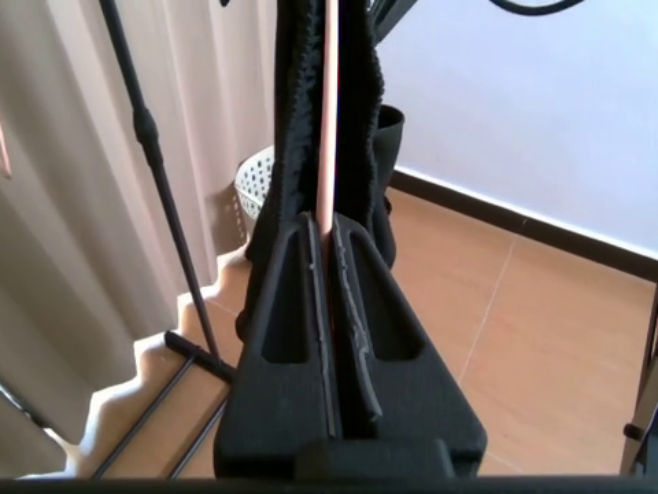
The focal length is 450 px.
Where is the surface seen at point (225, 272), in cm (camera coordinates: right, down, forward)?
(-36.2, 8.8, 152.2)

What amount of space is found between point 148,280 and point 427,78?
107.8 cm

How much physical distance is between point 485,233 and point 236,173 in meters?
0.938

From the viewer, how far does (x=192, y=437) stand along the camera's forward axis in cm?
113.6

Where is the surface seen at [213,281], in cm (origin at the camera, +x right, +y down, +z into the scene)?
(-38.5, 11.6, 144.6)

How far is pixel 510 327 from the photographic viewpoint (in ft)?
4.662

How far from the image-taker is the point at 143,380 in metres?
1.235

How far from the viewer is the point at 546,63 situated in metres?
1.291

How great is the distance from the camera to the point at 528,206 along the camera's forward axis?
162.0 centimetres

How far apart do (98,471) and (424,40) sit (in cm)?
152.9

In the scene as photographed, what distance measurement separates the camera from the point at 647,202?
4.644 feet

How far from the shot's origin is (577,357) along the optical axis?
1354 millimetres

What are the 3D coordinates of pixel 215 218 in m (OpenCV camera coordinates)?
(-0.356, -0.088, 1.368)

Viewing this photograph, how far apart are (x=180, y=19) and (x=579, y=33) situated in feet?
3.302

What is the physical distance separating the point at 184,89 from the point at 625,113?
1.172 meters

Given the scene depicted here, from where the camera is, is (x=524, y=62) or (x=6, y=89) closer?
(x=6, y=89)

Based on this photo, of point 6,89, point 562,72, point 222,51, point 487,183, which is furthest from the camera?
point 487,183

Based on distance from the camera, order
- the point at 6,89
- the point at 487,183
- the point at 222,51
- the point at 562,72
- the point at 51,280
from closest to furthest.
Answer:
1. the point at 6,89
2. the point at 51,280
3. the point at 222,51
4. the point at 562,72
5. the point at 487,183

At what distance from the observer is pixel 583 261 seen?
161.0 cm

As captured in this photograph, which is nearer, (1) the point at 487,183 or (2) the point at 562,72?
(2) the point at 562,72

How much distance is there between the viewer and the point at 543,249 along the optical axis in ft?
5.416

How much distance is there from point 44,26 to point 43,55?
1.73 inches

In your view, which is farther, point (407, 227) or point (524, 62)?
point (407, 227)
